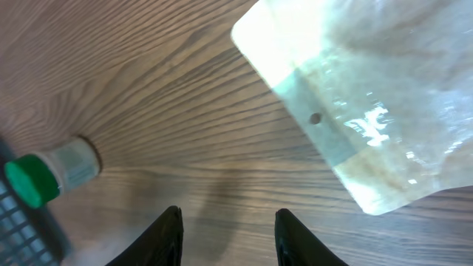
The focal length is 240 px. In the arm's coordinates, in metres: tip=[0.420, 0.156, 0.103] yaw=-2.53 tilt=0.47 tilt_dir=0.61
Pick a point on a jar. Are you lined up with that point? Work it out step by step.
Jar: at (46, 173)
Spot straight below the gripper: (299, 124)
Error right in the image ≈ -0.282 m
Error up in the image ≈ -0.096 m
Image right, in the arm's axes = (cos(yaw), sin(yaw)) = (cos(-2.53), sin(-2.53)) = (-0.819, -0.574)
Image up, in the arm's axes = (-sin(yaw), cos(yaw)) = (0.574, -0.819)
Move = error right × image right + error up × image up = -0.282 × (-0.819, -0.574) + (-0.096) × (0.574, -0.819) = (0.176, 0.240) m
New position = tip + move = (0.420, 0.156) + (0.176, 0.240) = (0.596, 0.396) m
Length of the move = √(0.176² + 0.240²) = 0.298 m
Lined up (within 0.02 m)? 0.298 ≥ 0.02, so no
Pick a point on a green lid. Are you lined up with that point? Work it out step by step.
Green lid: at (30, 176)
Spot straight below the gripper: (299, 124)
Error right in the image ≈ -0.286 m
Error up in the image ≈ -0.094 m
Image right, in the arm's axes = (cos(yaw), sin(yaw)) = (cos(-2.53), sin(-2.53)) = (-0.819, -0.574)
Image up, in the arm's axes = (-sin(yaw), cos(yaw)) = (0.574, -0.819)
Move = error right × image right + error up × image up = -0.286 × (-0.819, -0.574) + (-0.094) × (0.574, -0.819) = (0.180, 0.241) m
New position = tip + move = (0.420, 0.156) + (0.180, 0.241) = (0.600, 0.397) m
Length of the move = √(0.180² + 0.241²) = 0.301 m
Lined up (within 0.02 m)? 0.301 ≥ 0.02, so no
